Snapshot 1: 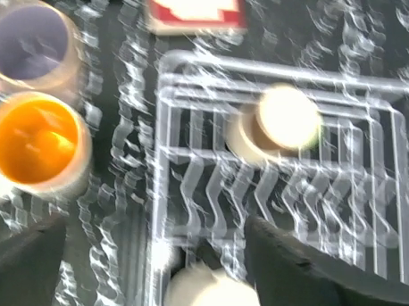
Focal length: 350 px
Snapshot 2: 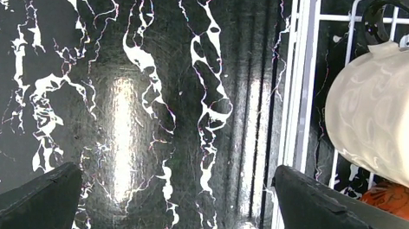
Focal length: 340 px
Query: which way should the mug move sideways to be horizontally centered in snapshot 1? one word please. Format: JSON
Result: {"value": "right"}
